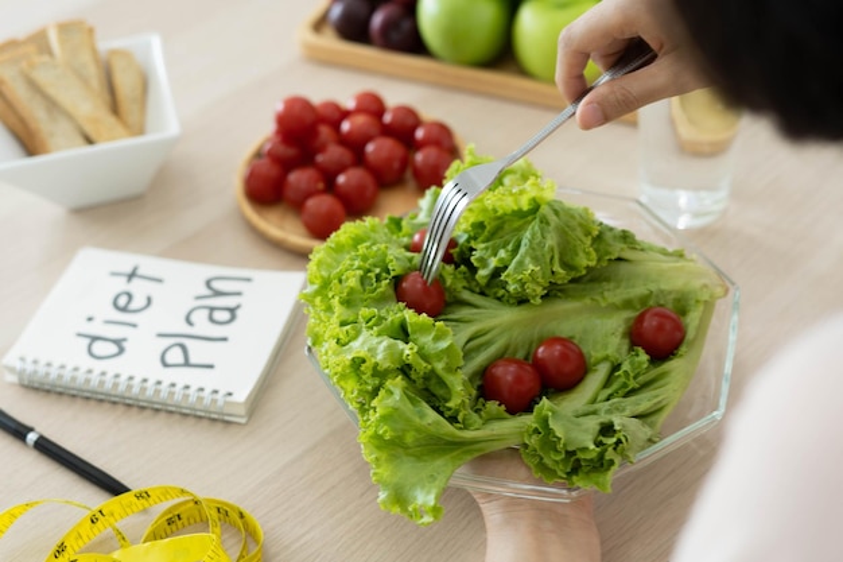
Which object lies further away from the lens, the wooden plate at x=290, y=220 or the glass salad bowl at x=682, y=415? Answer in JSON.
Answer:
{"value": "wooden plate"}
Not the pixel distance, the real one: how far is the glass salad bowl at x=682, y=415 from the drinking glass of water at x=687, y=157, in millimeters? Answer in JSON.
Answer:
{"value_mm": 209}
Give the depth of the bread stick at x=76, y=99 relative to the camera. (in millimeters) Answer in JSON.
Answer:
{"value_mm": 1069}
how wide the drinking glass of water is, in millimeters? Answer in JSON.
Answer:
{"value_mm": 63}
